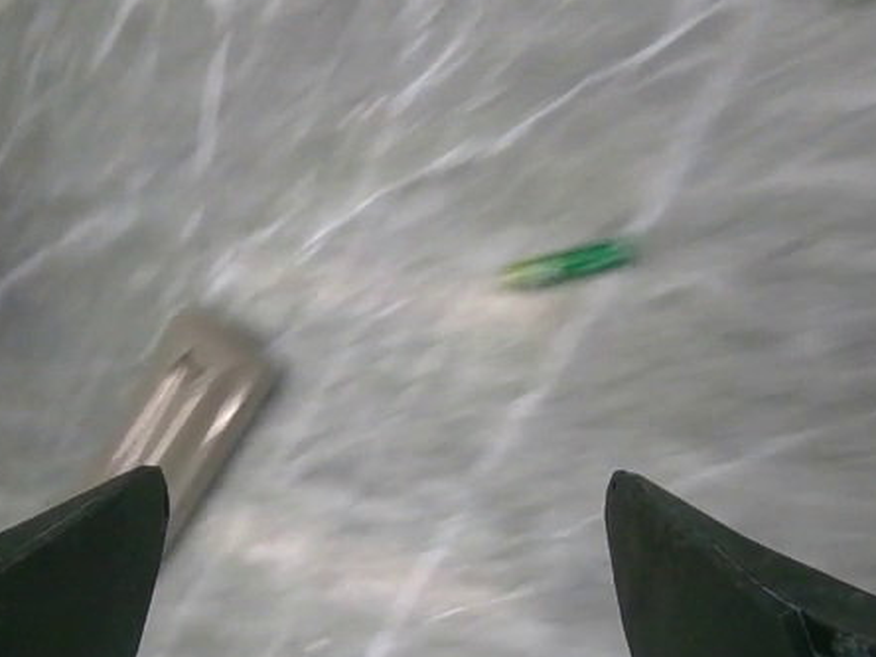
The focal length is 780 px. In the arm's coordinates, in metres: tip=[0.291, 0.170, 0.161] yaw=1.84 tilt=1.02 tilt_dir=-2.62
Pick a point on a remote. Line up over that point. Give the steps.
Remote: pixel (190, 415)
Spot straight below the gripper: (548, 475)
Offset right in the picture ≈ -0.154 m
Offset up in the picture ≈ 0.025 m
Picture right, in the arm's axes = (cos(yaw), sin(yaw)) = (cos(1.84), sin(1.84)) = (-0.266, 0.964)
Picture up, in the arm's axes = (-sin(yaw), cos(yaw)) = (-0.964, -0.266)
Move = offset right * picture right + offset up * picture up = -0.154 * (-0.266, 0.964) + 0.025 * (-0.964, -0.266) = (0.017, -0.155) m
New position = tip + move = (0.291, 0.170) + (0.017, -0.155) = (0.308, 0.015) m
Distance to move = sqrt(0.017^2 + (-0.155)^2) = 0.156 m
Already lined up (within 0.02 m)? 0.156 >= 0.02, so no
